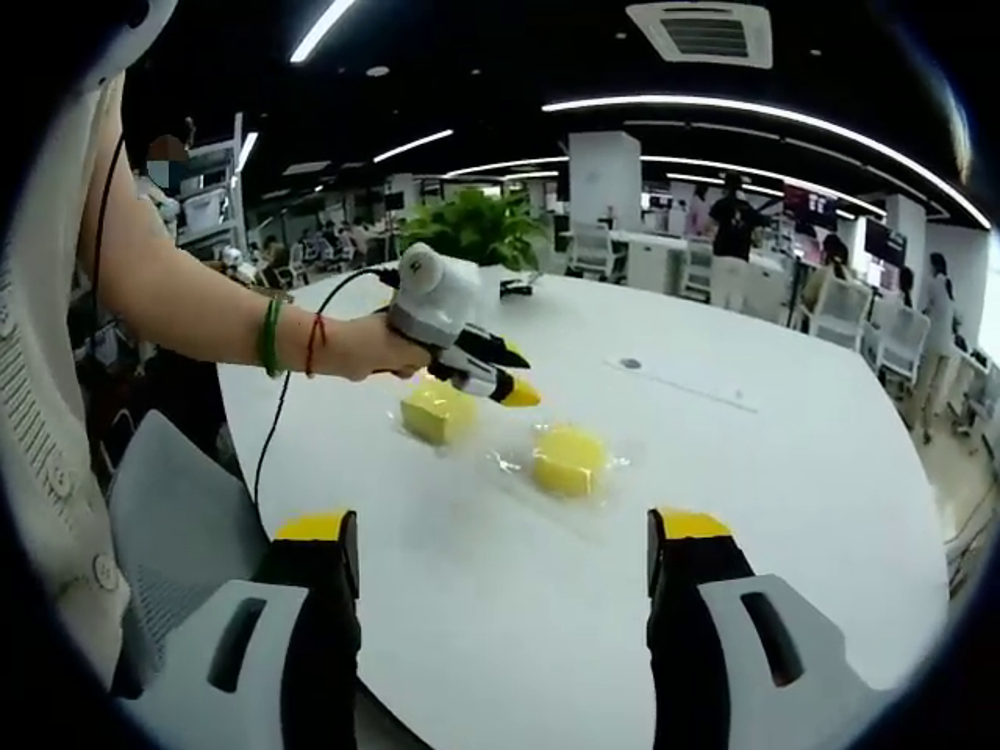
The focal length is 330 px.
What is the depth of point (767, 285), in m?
2.14
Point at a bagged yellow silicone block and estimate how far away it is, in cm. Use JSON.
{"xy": [439, 413], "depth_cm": 39.6}
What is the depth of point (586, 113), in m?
3.95
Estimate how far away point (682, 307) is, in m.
0.90
